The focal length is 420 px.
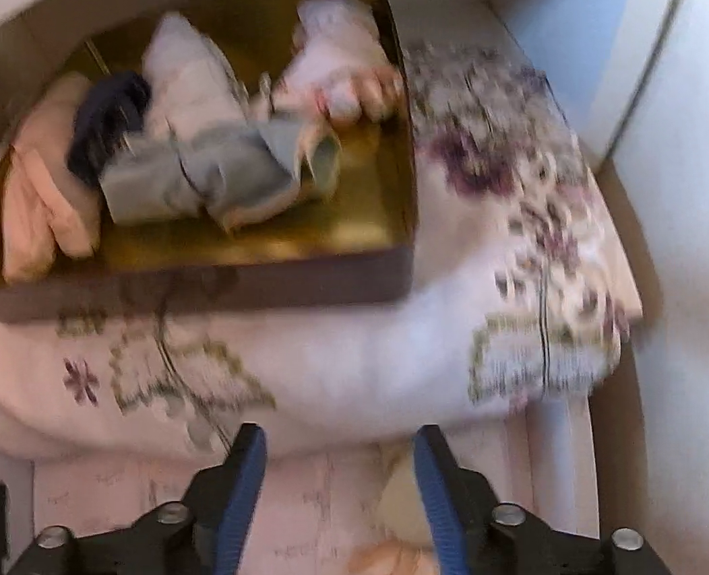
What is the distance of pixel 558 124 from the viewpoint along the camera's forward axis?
0.253 m

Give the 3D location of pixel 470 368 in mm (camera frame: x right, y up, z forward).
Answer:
(54, -37, 185)

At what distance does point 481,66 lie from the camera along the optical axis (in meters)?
0.284

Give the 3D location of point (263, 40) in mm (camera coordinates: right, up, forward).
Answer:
(-78, 223, 318)

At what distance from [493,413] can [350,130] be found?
18.8cm

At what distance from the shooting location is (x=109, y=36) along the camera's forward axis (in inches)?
11.42

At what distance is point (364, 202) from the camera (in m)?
0.230

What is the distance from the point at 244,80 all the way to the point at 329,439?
27.2 cm

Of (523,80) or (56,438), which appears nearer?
(56,438)

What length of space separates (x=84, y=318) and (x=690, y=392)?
1.197 feet

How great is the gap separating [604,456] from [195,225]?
0.347m

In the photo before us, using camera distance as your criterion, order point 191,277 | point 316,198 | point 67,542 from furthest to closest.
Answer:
point 316,198 → point 191,277 → point 67,542

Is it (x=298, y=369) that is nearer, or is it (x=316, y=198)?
(x=298, y=369)

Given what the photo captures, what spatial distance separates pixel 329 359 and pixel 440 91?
20.1 centimetres

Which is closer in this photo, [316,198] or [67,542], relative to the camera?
[67,542]

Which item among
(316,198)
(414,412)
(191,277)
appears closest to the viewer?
(191,277)

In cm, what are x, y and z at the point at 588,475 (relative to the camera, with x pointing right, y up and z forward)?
(13.9, -10.7, 19.6)

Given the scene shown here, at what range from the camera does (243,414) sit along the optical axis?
0.660 ft

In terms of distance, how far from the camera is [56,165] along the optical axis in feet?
0.650

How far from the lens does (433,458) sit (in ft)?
0.317

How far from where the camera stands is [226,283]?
16.9 cm

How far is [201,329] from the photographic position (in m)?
0.197

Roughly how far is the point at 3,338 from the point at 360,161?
0.872ft
